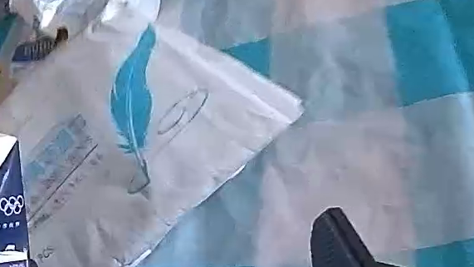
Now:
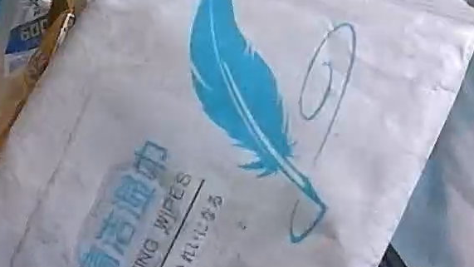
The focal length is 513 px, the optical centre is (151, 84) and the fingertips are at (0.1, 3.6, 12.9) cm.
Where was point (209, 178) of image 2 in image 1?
[100, 144]
